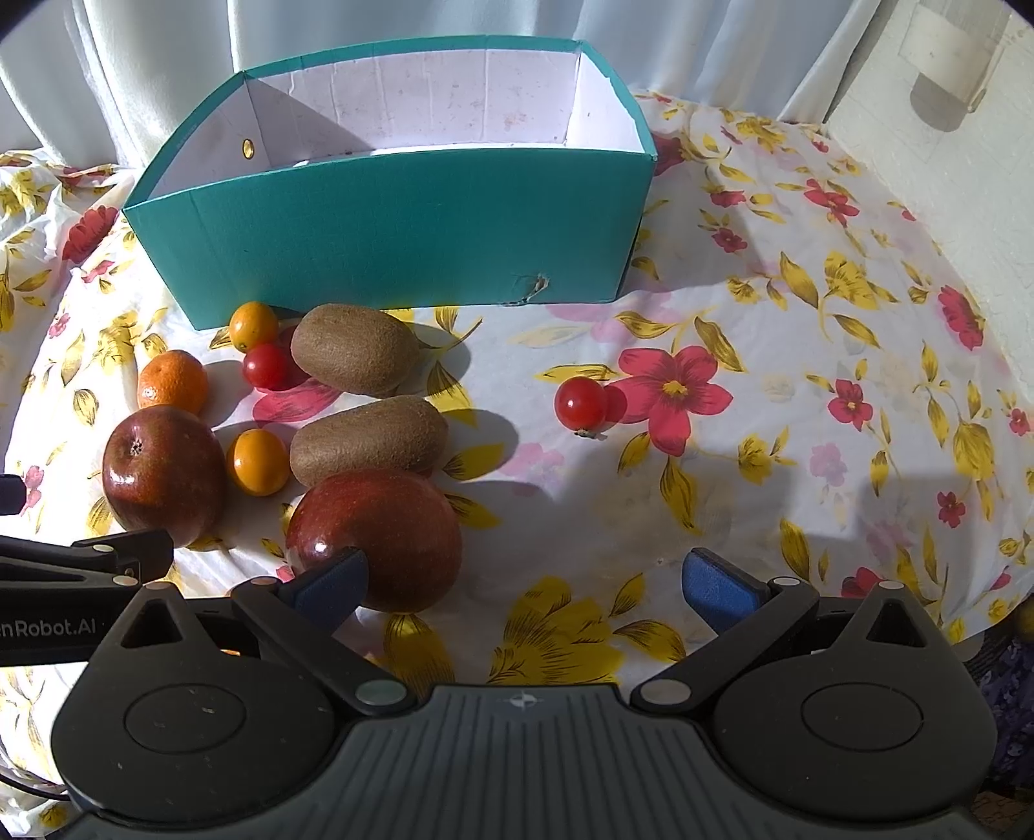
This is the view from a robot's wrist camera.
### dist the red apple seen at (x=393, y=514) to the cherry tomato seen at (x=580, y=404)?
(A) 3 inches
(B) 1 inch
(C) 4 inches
C

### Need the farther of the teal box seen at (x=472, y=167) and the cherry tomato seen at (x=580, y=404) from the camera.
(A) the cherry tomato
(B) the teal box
A

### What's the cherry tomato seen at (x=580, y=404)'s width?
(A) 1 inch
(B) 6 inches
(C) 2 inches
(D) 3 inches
A

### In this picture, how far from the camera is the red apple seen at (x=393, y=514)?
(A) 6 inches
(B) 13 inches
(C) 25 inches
A

